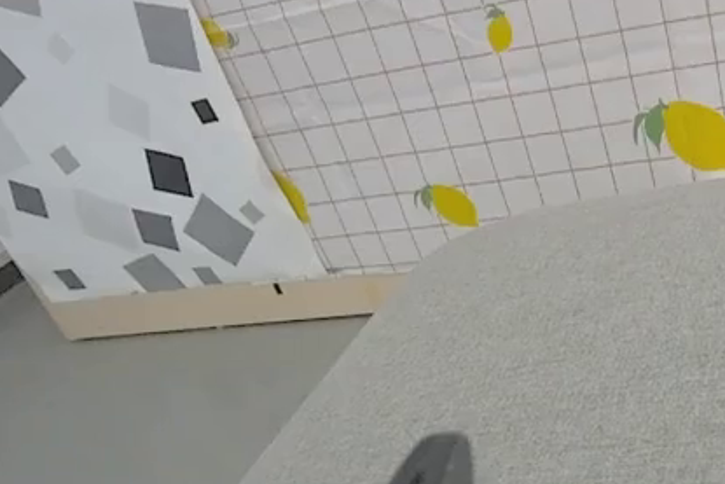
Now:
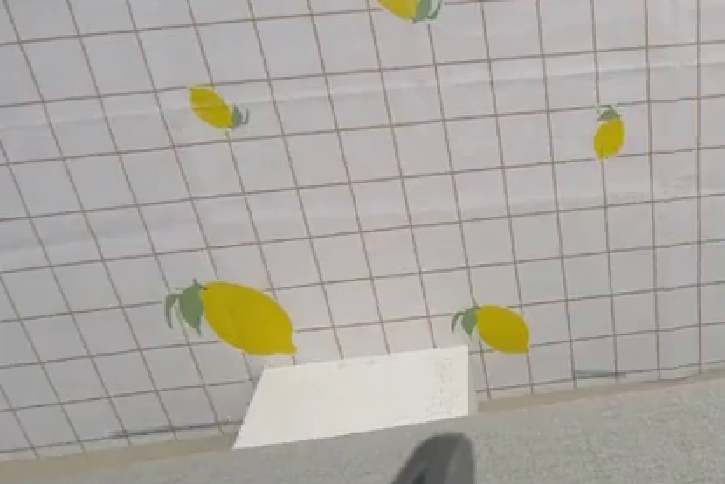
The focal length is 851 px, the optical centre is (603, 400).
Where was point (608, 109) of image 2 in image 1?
out of view
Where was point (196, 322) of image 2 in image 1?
[657, 139]
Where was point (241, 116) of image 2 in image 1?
out of view
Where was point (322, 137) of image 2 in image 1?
out of view
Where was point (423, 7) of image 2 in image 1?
out of view
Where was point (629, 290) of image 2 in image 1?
out of view
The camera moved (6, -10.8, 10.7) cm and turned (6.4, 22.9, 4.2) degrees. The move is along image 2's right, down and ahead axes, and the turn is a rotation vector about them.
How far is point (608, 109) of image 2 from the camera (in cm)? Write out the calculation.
Match in image 1: out of view, so can't triangulate
Depth ≈ 83.7 cm
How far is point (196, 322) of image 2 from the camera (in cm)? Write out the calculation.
Match in image 1: (657, 139)
Lens distortion: small
Without the rotation = (657, 139) rotated by (-6.4, -22.9, -4.2) degrees = (292, 238)
Shift in x = 292 - 196 = 96 px
Pixels from centre = 292 - 603 = -311 px
Depth = (focal length * move right - pixels from centre * move ahead) / shift = (851 * 6 - (-311) * 10.7) / 96 = (5106 - (-3327.7)) / 96 = 8433.7 / 96 = 87.9 cm
